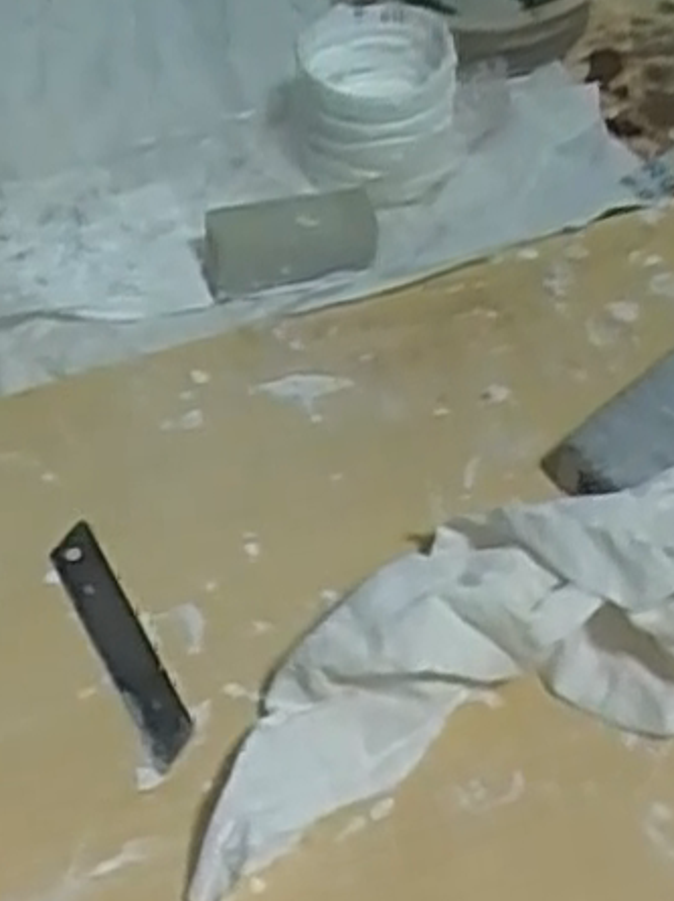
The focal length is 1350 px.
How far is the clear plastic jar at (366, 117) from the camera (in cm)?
58.0
